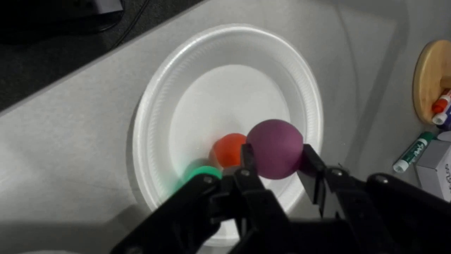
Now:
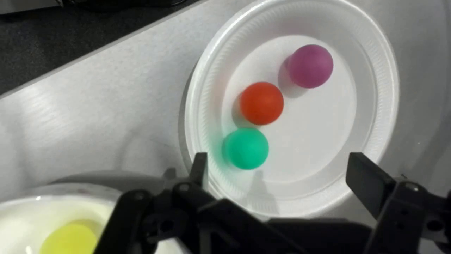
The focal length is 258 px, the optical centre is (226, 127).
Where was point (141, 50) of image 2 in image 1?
[75, 96]
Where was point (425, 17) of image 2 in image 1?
[332, 38]
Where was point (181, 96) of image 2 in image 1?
[124, 136]
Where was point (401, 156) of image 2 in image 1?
[333, 157]
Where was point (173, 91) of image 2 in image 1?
[115, 132]
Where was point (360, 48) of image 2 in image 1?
[285, 71]
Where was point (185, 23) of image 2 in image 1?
[119, 63]
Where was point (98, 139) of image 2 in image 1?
[35, 196]
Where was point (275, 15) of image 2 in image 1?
[207, 49]
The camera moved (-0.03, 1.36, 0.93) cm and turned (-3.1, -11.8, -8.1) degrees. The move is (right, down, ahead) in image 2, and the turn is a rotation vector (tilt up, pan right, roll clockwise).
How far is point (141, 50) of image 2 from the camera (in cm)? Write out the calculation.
Same point in image 1: (75, 96)
Lens distortion: small
Without the rotation = (75, 96) rotated by (3.1, 11.8, 8.1) degrees = (144, 69)
Shift in y = 69 - 50 = 19 px
Pixels from centre = 69 - 127 = -58 px
Depth = (focal length * move down - pixels from centre * move ahead) / shift = (258 * 1.36 - (-58) * 0.93) / 19 = (350.88 - (-53.94)) / 19 = 404.82 / 19 = 21.3 cm
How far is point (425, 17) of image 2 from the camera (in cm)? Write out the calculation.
Same point in image 1: (332, 38)
Lens distortion: small
Without the rotation = (332, 38) rotated by (3.1, 11.8, 8.1) degrees = (419, 32)
Shift in y = 32 - 17 = 15 px
Pixels from centre = 32 - 127 = -95 px
Depth = (focal length * move down - pixels from centre * move ahead) / shift = (258 * 1.36 - (-95) * 0.93) / 15 = (350.88 - (-88.35)) / 15 = 439.23 / 15 = 29.3 cm
